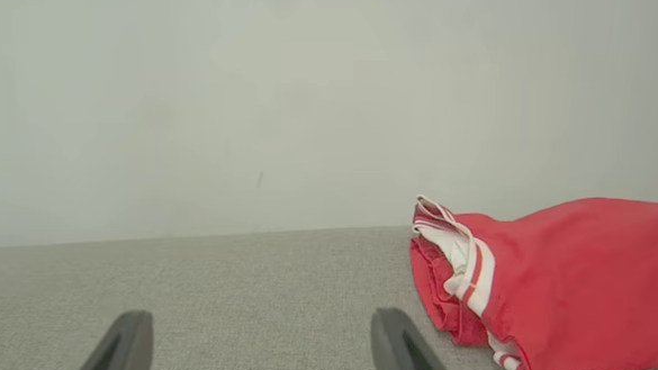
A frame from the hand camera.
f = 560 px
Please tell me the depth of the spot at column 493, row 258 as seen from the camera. approximately 12.2in
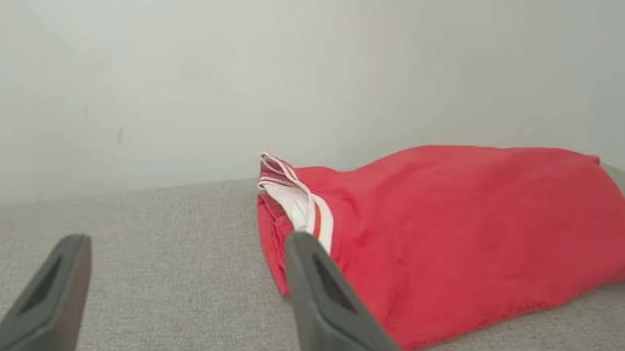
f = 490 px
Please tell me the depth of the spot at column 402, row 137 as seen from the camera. approximately 22.9in
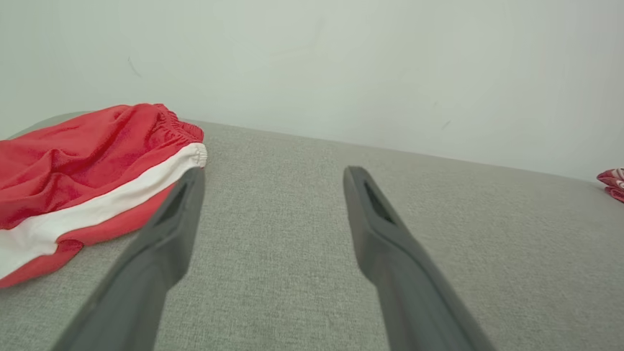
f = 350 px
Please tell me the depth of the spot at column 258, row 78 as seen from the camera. approximately 22.6in
